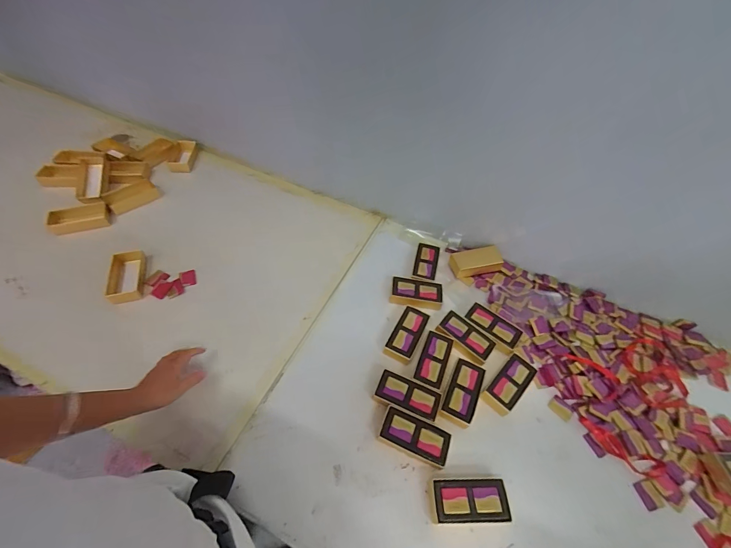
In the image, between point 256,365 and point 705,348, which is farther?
point 705,348

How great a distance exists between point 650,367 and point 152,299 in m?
1.041

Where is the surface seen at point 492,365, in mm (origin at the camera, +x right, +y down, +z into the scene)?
(245, 176, 624)

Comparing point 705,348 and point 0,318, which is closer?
point 0,318

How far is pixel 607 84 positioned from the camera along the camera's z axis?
0.555 m

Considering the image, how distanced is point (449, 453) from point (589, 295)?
0.510 m

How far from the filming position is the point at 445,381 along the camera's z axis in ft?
1.955

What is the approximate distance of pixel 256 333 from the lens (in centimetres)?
66.2

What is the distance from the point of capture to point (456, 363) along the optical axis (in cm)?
61.8

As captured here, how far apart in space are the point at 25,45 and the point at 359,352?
4.802 ft

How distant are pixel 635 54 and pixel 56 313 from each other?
1136mm

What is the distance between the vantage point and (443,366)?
0.614 meters

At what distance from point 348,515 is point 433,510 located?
0.427 feet

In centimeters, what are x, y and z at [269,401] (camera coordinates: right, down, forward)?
(-17.2, 22.9, 58.0)

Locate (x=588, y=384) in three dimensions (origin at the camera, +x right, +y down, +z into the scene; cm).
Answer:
(43.6, 21.5, 63.0)

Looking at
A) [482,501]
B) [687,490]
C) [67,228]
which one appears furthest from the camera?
[67,228]

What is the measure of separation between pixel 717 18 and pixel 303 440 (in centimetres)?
89.6

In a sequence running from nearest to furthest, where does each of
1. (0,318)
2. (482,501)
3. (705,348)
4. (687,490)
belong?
(482,501), (687,490), (0,318), (705,348)

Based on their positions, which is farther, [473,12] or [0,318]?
[0,318]

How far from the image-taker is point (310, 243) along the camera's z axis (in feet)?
2.648

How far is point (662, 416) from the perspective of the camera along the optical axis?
1.969 ft

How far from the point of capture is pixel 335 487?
19.97 inches

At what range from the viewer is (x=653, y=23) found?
477 mm
